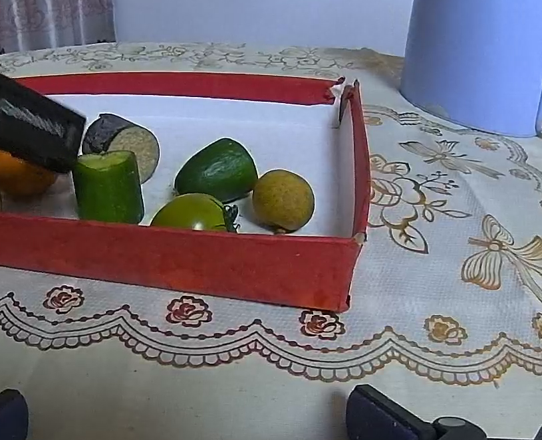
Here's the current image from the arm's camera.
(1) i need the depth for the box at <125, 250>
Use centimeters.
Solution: 18.2 centimetres
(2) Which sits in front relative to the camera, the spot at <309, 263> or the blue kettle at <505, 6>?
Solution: The spot at <309, 263>
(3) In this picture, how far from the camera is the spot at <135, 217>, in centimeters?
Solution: 22.8 centimetres
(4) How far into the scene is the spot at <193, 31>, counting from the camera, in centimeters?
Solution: 115.5 centimetres
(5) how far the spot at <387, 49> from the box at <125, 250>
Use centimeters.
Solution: 95.6 centimetres
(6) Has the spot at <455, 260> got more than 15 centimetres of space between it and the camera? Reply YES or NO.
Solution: YES
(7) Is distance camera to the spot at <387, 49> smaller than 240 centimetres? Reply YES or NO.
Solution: YES
